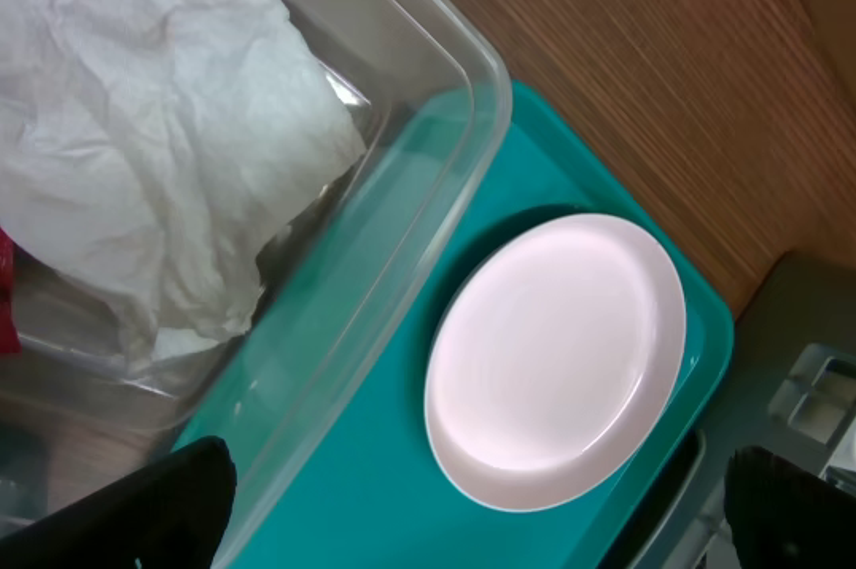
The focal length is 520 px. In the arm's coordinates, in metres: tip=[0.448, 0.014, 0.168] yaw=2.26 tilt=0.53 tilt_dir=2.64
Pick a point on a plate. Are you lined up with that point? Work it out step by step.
Plate: at (556, 353)
Where the gripper would land: (371, 345)
Gap right in the image: about 0.144 m
Gap up in the image: about -0.068 m
Image right, in the arm's axes = (cos(yaw), sin(yaw)) = (cos(2.26), sin(2.26)) = (-0.636, 0.772)
Image up, in the arm's axes = (-sin(yaw), cos(yaw)) = (-0.772, -0.636)
Move = gap right * image right + gap up * image up = 0.144 * (-0.636, 0.772) + (-0.068) * (-0.772, -0.636) = (-0.039, 0.154) m
Goal = tip + move = (0.448, 0.014) + (-0.039, 0.154) = (0.409, 0.168) m
Length of the move = sqrt((-0.039)^2 + 0.154^2) = 0.159 m
Lined up (within 0.02 m)? 0.159 >= 0.02, so no
